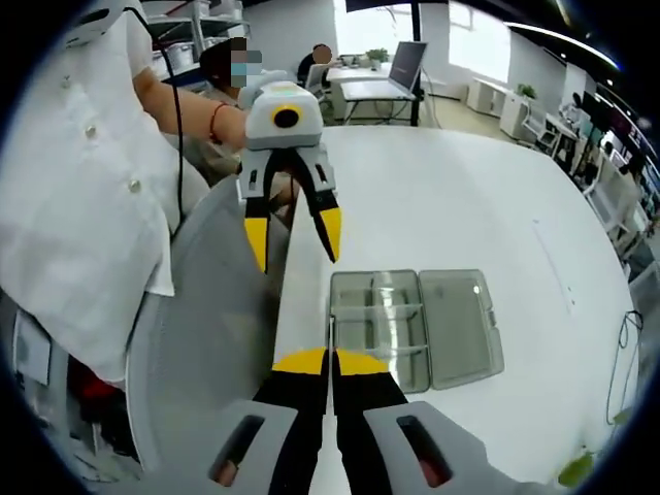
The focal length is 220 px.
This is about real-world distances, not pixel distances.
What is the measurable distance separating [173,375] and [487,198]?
0.657 metres

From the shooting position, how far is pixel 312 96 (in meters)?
0.159

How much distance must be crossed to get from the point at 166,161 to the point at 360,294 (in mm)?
315

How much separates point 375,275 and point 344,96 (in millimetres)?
699

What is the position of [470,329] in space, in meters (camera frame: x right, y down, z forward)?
(0.189, 0.104, 0.239)

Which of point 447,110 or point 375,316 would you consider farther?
point 447,110

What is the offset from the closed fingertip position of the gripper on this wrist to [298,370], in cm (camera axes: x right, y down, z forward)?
(-1.8, -1.2, -4.3)

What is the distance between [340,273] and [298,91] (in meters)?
0.220

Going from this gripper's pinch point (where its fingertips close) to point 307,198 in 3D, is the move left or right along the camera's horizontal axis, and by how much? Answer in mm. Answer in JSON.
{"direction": "left", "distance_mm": 28}

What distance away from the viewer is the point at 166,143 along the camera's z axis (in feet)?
0.611

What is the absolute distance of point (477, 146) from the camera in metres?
0.577

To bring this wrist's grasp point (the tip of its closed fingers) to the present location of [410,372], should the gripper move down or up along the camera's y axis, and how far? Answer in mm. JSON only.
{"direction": "down", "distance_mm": 93}

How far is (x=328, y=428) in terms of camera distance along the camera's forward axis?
20.6 cm

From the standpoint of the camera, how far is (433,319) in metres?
0.252

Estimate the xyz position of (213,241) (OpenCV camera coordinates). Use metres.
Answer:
(-0.161, -0.015, 0.271)

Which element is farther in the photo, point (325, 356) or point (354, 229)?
point (354, 229)

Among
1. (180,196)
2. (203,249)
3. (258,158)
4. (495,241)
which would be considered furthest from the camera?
(495,241)

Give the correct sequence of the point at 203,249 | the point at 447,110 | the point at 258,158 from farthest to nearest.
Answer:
the point at 447,110, the point at 203,249, the point at 258,158

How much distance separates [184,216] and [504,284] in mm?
511

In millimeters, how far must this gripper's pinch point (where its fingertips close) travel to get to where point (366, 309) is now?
137

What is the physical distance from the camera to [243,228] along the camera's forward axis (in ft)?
1.040

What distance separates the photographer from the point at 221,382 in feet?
0.682

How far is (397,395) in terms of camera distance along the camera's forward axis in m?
0.064

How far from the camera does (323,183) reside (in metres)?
0.207

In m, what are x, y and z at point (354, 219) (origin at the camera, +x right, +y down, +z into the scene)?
(0.044, -0.063, 0.406)

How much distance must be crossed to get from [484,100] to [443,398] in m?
4.911
